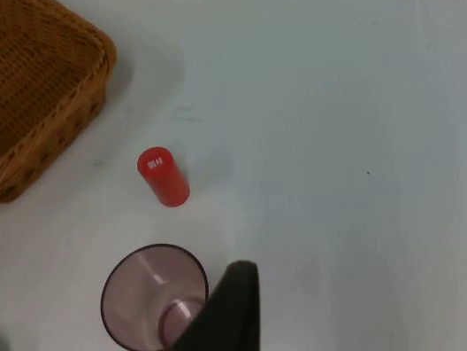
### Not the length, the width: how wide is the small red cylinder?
~1.1 in

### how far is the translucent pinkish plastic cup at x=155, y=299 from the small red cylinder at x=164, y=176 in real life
~3.8 in

